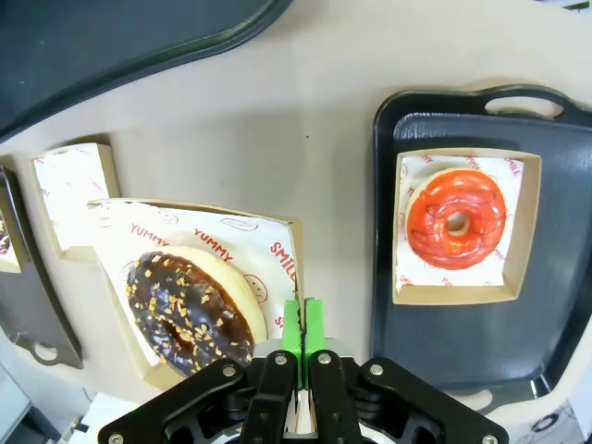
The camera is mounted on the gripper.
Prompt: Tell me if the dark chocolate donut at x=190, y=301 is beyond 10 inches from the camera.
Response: Nope.

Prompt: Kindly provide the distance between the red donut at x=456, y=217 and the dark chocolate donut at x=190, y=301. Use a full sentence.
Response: The segment joining the red donut at x=456, y=217 and the dark chocolate donut at x=190, y=301 has a length of 8.9 inches.

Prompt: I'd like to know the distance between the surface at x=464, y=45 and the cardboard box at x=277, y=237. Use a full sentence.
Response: Between the surface at x=464, y=45 and the cardboard box at x=277, y=237, the distance is 9.7 inches.

